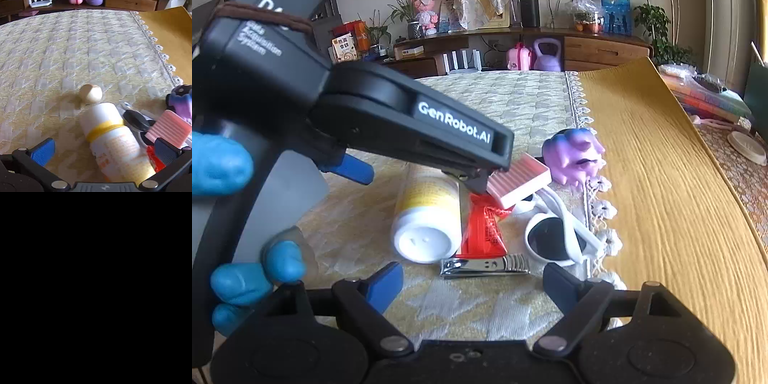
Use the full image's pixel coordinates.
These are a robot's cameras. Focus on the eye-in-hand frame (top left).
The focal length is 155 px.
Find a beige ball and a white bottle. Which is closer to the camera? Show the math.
Beige ball: at (90, 93), depth ≈ 19.2 cm
White bottle: at (115, 138), depth ≈ 13.7 cm
Compare the depths: 13.7 < 19.2
Answer: white bottle
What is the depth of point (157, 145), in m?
0.123
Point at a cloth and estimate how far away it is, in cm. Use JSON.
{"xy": [34, 57], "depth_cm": 26.7}
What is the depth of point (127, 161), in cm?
12.4
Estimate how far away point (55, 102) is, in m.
0.209
